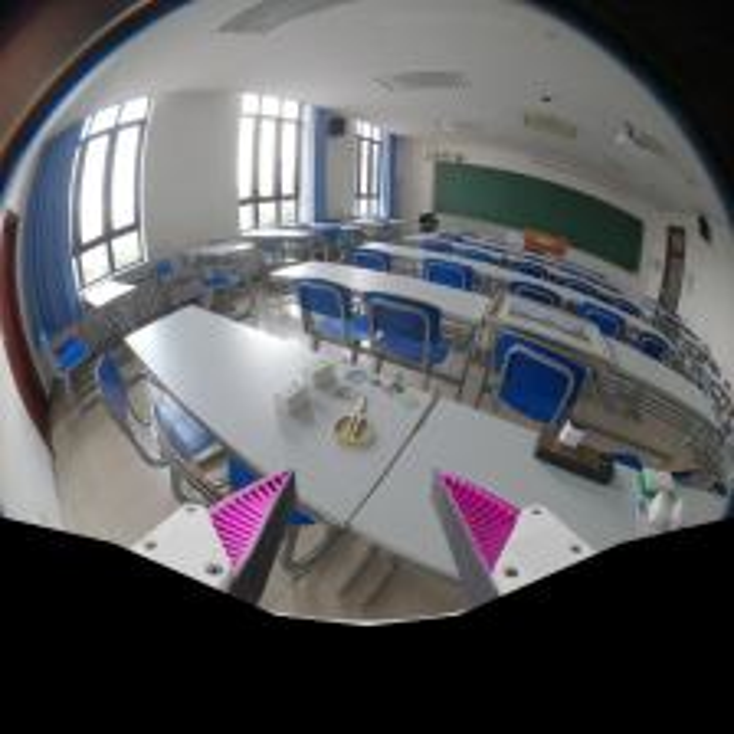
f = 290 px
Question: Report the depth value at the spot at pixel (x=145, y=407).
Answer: About 161.2 cm.

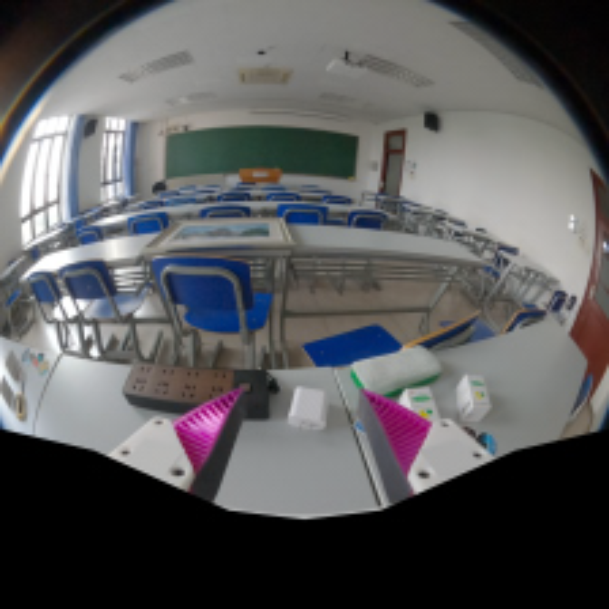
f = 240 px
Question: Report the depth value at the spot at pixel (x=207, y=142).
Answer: About 490.9 cm.

